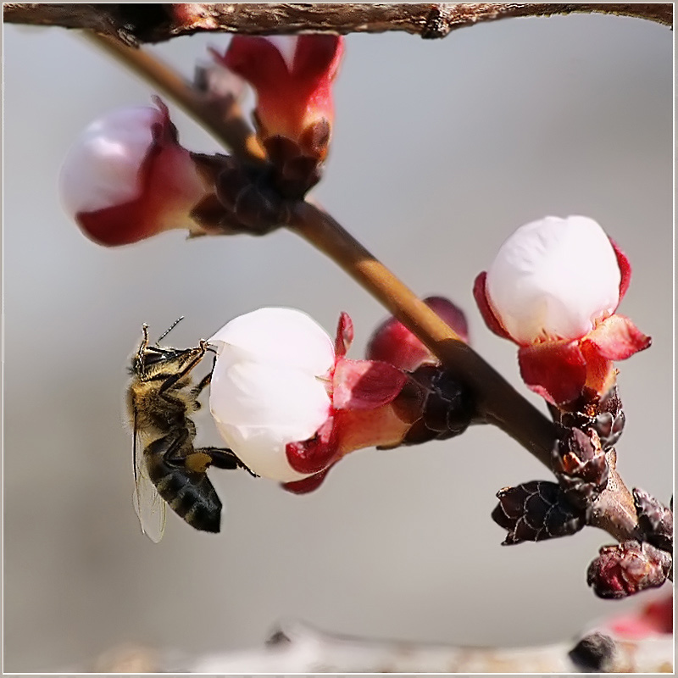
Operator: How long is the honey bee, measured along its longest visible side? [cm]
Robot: 1.5 cm
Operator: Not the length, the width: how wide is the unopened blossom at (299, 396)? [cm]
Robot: 1.0 cm
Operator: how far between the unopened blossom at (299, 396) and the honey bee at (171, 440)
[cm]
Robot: 1.9 cm
